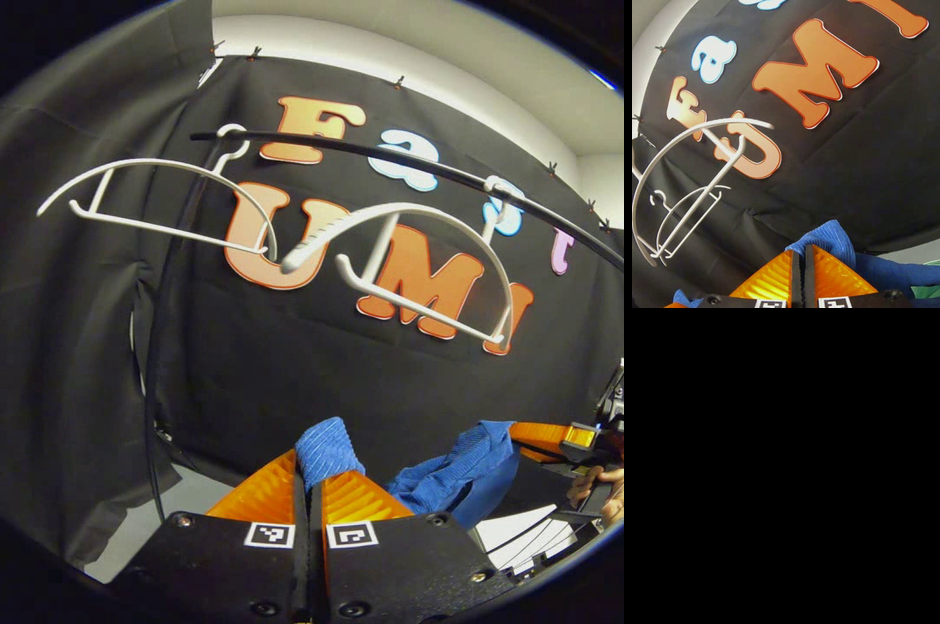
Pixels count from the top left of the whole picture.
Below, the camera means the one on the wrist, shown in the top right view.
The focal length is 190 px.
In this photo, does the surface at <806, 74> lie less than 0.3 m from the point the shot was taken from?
no

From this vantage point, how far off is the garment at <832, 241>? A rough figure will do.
0.13 m

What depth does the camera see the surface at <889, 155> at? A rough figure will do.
0.65 m

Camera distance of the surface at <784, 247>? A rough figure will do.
0.95 m

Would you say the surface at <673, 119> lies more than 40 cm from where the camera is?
yes

